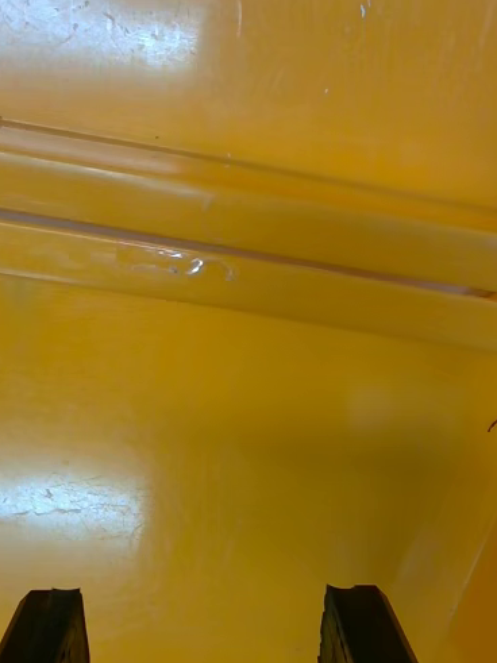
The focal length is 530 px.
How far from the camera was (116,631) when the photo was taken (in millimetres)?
262

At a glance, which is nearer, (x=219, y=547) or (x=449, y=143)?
(x=449, y=143)

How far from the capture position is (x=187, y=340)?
0.215 metres

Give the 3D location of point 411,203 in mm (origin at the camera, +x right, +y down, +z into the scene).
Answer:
(59, -47, 201)

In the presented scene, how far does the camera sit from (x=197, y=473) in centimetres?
23.5

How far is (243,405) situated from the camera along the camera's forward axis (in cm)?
22.5

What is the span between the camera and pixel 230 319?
8.38 inches

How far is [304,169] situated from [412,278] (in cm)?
7.2

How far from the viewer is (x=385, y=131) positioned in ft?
0.637

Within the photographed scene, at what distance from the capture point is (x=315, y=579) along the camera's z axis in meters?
0.257

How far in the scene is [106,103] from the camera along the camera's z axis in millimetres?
185

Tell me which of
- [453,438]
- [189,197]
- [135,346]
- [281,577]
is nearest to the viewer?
[189,197]

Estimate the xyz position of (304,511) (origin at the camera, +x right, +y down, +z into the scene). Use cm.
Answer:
(2.6, 8.3, 24.4)

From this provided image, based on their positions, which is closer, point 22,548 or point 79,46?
point 79,46

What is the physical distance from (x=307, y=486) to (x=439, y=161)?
14.4 cm

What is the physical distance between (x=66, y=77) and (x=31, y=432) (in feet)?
0.467

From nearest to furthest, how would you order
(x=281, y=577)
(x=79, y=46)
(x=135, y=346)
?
1. (x=79, y=46)
2. (x=135, y=346)
3. (x=281, y=577)

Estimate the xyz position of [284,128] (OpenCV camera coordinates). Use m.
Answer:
(0.012, -0.071, 0.192)

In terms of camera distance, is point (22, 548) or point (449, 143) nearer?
point (449, 143)

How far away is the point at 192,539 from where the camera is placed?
0.808 ft

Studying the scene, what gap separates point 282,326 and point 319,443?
0.187 feet

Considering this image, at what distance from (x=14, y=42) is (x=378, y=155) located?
133mm

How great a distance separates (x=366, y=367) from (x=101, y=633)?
193 mm
